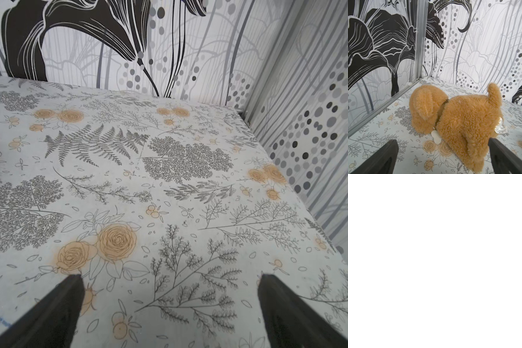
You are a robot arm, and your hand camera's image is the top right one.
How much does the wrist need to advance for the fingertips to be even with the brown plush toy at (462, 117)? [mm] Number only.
88
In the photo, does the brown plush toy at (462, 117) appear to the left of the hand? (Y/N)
N.
